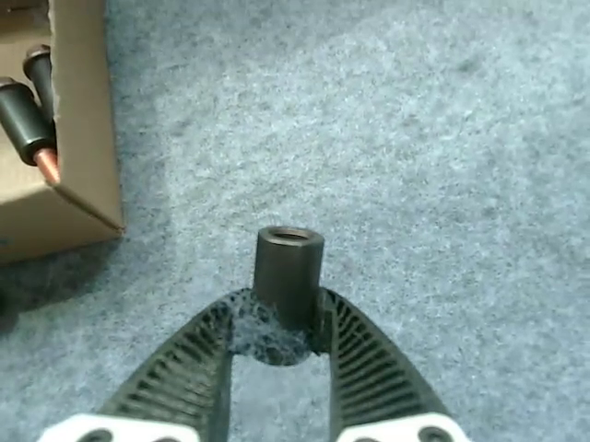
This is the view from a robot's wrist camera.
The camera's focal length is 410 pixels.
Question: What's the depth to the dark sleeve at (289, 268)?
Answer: 104 mm

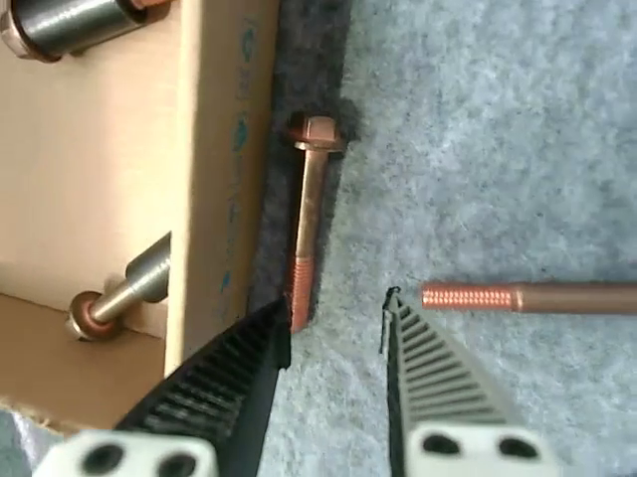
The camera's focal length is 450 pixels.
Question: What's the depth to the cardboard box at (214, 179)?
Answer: 115 mm

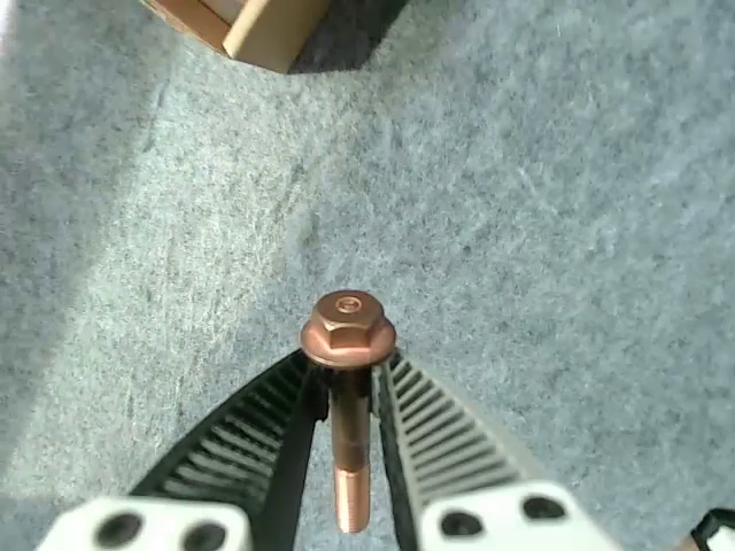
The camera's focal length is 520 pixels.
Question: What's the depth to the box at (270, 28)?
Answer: 158 mm

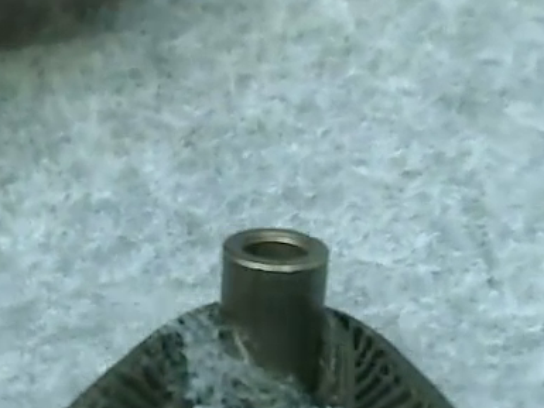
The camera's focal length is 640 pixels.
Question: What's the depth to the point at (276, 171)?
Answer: 144 mm

